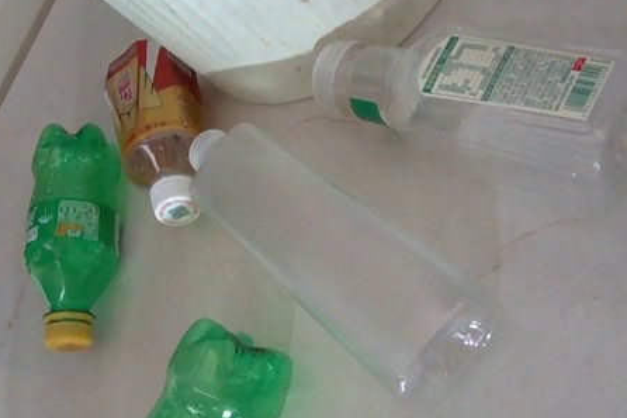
**Question:** The green-white label located at column 464, row 69: how long? Measure in inches. Roughly is fine. Answer in JSON.
**Answer:** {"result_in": 3}

**Question:** Give me the range from the camera to the green-white label located at column 464, row 69. Measure in inches. Roughly is fine. Answer in JSON.
**Answer:** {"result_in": 9}

